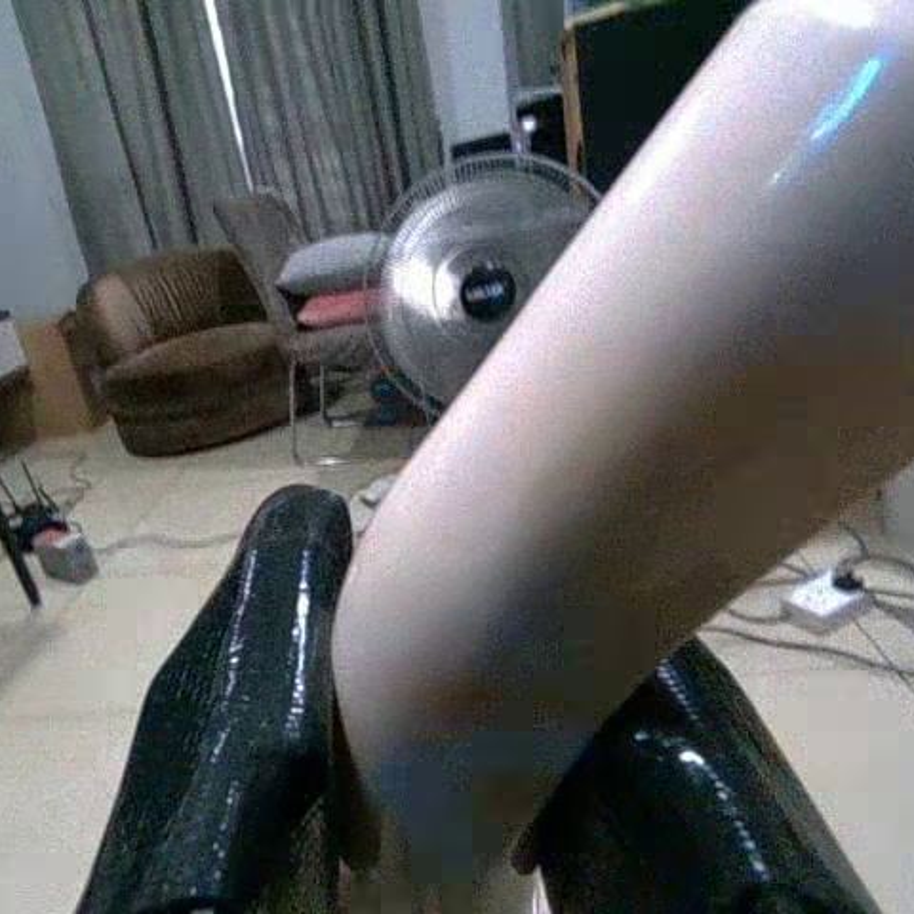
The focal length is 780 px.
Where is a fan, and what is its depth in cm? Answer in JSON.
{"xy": [471, 238], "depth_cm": 116.8}
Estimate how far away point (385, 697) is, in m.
0.059
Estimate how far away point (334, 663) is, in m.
0.063
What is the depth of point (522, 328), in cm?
6.1
